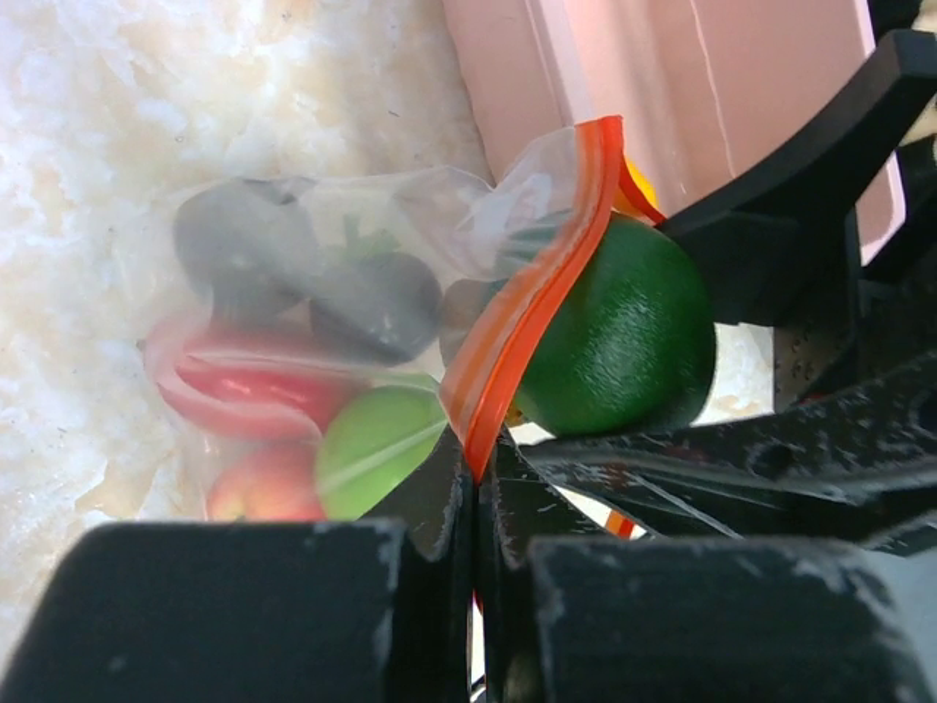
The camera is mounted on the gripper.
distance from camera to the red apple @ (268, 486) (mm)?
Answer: That's 334 millimeters.
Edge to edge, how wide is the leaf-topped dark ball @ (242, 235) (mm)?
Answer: Around 77 millimeters, I'd say.
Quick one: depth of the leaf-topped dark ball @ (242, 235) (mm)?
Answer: About 334 millimeters from the camera.
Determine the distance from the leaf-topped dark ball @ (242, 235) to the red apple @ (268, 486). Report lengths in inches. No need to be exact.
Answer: 6 inches
